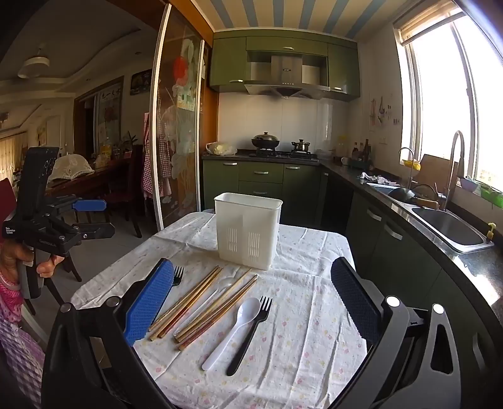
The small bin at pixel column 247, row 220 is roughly 137 mm across.
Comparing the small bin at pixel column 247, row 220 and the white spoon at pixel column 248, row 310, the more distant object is the small bin.
